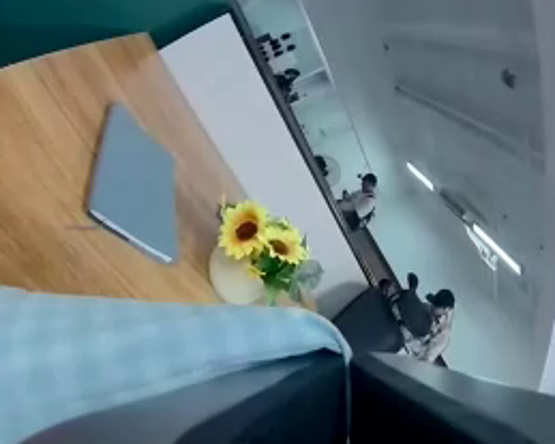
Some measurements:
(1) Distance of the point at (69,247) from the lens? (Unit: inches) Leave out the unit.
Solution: 12.2
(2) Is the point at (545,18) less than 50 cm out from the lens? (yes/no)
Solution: No
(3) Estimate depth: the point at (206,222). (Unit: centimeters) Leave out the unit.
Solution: 64.4
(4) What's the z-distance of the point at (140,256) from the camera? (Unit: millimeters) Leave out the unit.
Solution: 412
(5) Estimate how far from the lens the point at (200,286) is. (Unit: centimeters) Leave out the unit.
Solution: 51.4
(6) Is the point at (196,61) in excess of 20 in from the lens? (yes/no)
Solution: Yes
